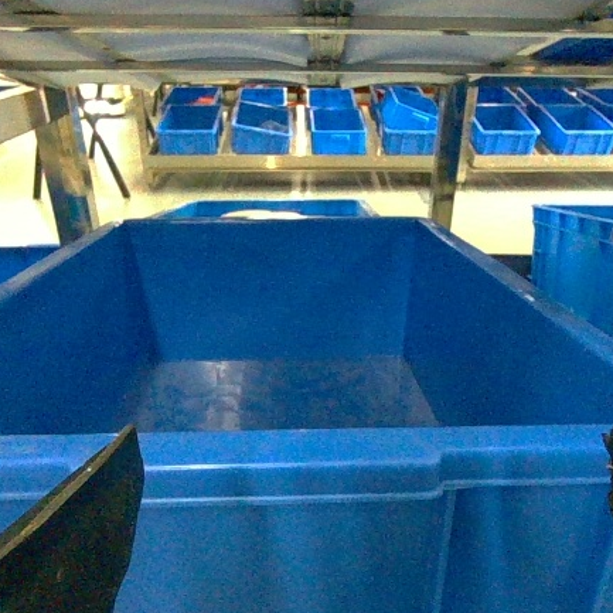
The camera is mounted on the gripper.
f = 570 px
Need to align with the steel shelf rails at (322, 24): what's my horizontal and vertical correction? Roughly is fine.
1 centimetre left, 5 centimetres up

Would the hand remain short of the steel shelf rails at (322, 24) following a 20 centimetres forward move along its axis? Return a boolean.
True

